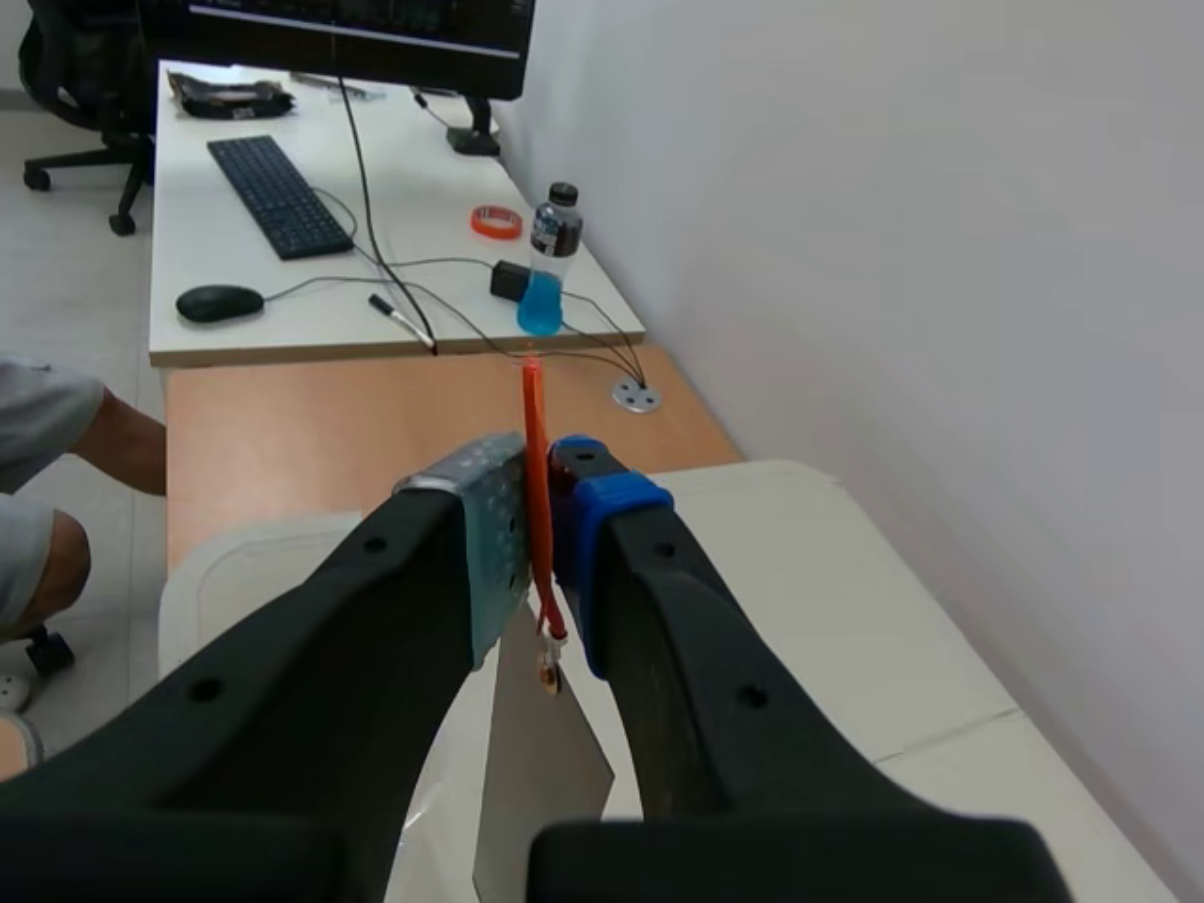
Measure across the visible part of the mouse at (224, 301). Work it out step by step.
Physical span ≈ 10.4 cm
Edge pixels: (178, 309), (261, 295)
Span in the image = √((261 − 178)² + (309 − 295)²) = 84 px
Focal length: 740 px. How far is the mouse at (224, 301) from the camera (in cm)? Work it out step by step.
Depth = focal length × physical span / span in the image = 740 × 10.4 / 84 = 91.6 cm
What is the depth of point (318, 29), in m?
1.17
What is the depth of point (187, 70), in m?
1.45
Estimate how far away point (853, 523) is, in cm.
63.3
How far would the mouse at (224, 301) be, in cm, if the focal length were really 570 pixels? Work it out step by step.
Depth = focal length × physical span / span in the image = 570 × 10.4 / 84 = 70.6 cm
